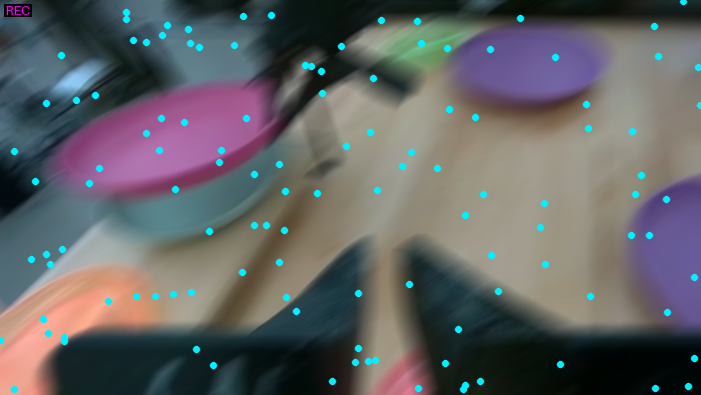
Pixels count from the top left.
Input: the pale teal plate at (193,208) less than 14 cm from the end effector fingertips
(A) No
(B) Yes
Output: (A) No
